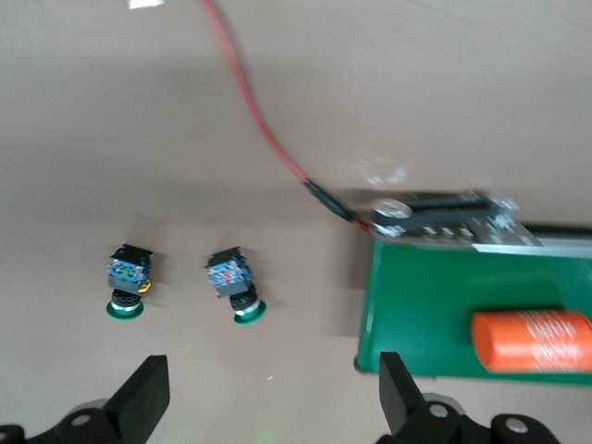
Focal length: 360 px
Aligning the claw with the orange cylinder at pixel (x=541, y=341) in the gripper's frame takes 0.209 metres right and 0.044 metres down.
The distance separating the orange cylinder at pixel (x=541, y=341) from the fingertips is 0.248 metres.
